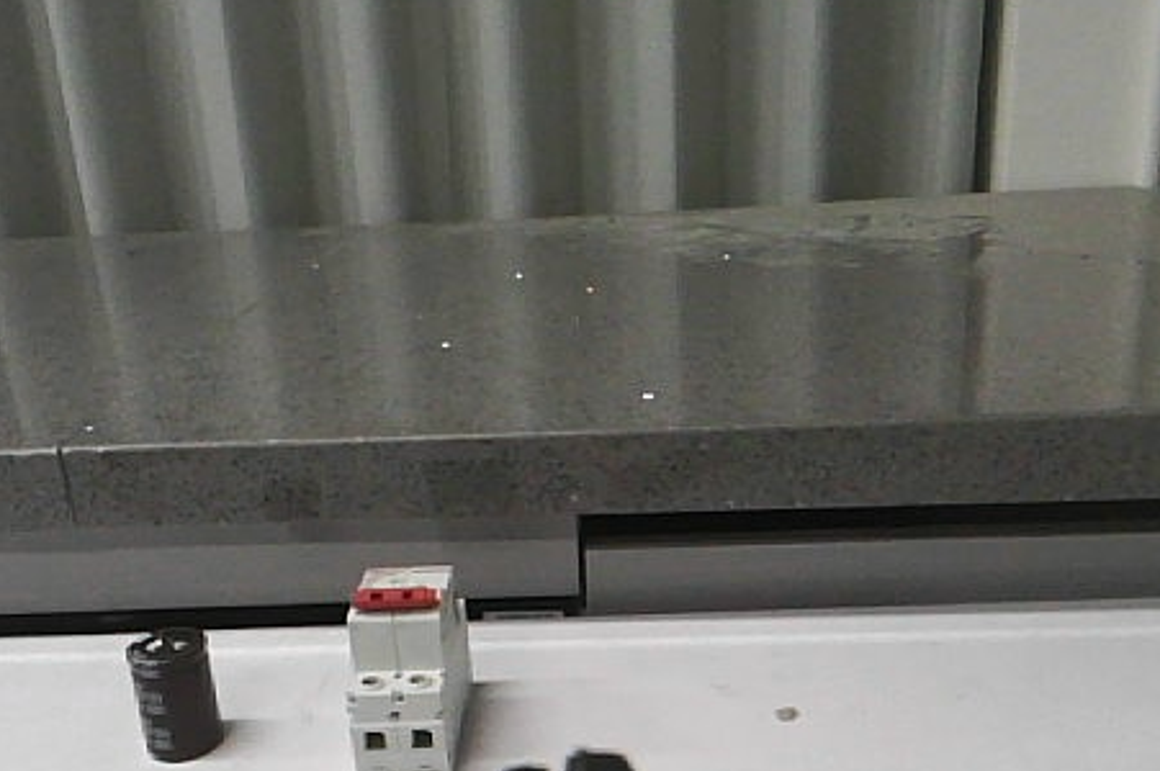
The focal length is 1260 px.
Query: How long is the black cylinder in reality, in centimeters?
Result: Around 5.1 centimeters long.
